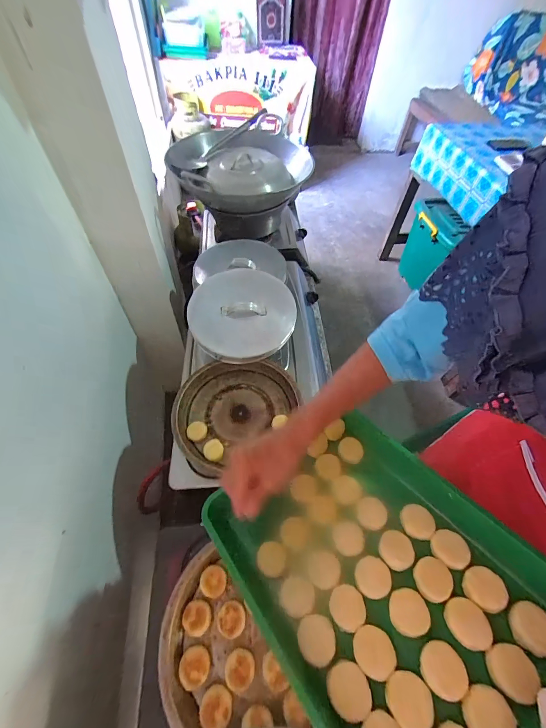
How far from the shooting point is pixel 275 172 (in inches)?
36.27

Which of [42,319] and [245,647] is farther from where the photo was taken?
[42,319]

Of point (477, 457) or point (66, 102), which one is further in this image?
point (66, 102)

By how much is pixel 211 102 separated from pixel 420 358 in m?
2.617

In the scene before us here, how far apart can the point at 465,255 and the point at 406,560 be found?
0.333 m

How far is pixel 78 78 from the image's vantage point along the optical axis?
48.5cm

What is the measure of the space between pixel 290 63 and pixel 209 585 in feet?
8.808

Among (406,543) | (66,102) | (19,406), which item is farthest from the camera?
(19,406)

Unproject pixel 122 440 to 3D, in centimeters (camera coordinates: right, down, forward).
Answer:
(-53.9, 27.4, 104.1)

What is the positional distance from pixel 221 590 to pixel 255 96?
9.062 feet

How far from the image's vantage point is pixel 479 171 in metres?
1.049

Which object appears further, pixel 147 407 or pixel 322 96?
pixel 322 96

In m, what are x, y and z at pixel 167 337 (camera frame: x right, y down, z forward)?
(-0.376, -0.095, 1.040)

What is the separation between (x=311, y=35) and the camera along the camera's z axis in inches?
75.36

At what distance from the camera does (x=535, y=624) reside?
0.944 ft

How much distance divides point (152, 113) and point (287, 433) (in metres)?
2.476

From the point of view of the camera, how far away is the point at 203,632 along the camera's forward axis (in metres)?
0.412

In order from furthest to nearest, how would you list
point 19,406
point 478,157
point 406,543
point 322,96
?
point 322,96 > point 478,157 > point 19,406 > point 406,543

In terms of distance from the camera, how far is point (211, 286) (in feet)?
2.376

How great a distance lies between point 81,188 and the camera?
0.650 meters

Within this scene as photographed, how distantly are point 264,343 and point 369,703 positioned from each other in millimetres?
540

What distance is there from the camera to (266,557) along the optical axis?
366 mm

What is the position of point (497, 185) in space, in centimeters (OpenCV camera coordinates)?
(78.1, -62.4, 101.2)
